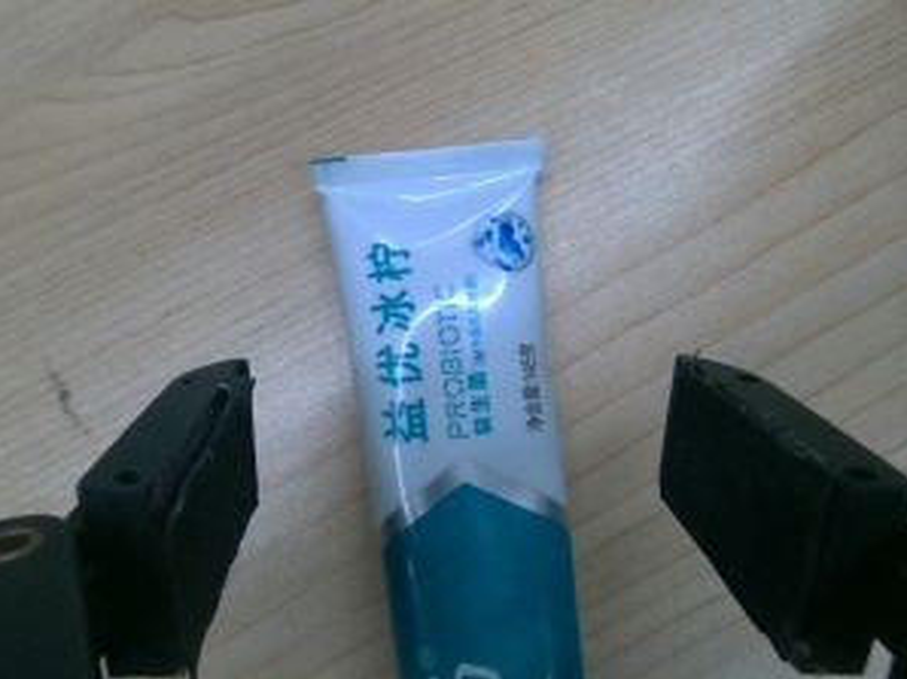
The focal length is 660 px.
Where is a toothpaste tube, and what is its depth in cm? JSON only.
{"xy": [430, 208], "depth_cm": 12.8}
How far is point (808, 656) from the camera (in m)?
0.075
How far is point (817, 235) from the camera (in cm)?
13.3
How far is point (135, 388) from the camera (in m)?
0.145
